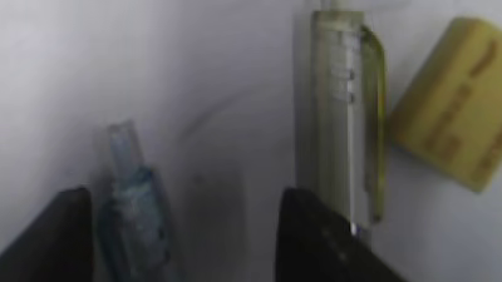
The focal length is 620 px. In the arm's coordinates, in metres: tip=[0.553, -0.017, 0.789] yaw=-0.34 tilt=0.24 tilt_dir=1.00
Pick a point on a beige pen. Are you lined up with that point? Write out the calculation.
Beige pen: at (340, 117)
Where the gripper would land: (178, 216)
Gap right in the picture ≈ 0.034 m
Gap up in the picture ≈ 0.024 m
Picture right, in the arm's axes = (cos(yaw), sin(yaw)) = (cos(-0.34), sin(-0.34)) = (0.943, -0.333)
Picture up, in the arm's axes = (-sin(yaw), cos(yaw)) = (0.333, 0.943)
Move = gap right × picture right + gap up × picture up = 0.034 × (0.943, -0.333) + 0.024 × (0.333, 0.943) = (0.040, 0.011) m
Goal = tip + move = (0.553, -0.017) + (0.040, 0.011) = (0.593, -0.006) m
Length of the move = √(0.040² + 0.011²) = 0.041 m
Lined up (within 0.02 m)? 0.041 ≥ 0.02, so no
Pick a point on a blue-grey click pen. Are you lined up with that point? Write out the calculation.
Blue-grey click pen: at (147, 280)
Where the gripper would land: (178, 216)
Gap right in the picture ≈ -0.007 m
Gap up in the picture ≈ -0.012 m
Picture right, in the arm's axes = (cos(yaw), sin(yaw)) = (cos(-0.34), sin(-0.34)) = (0.943, -0.333)
Picture up, in the arm's axes = (-sin(yaw), cos(yaw)) = (0.333, 0.943)
Move = gap right × picture right + gap up × picture up = -0.007 × (0.943, -0.333) + (-0.012) × (0.333, 0.943) = (-0.011, -0.009) m
Goal = tip + move = (0.553, -0.017) + (-0.011, -0.009) = (0.542, -0.026) m
Length of the move = √((-0.011)² + (-0.009)²) = 0.014 m
Lined up (within 0.02 m)? 0.014 < 0.02, so yes
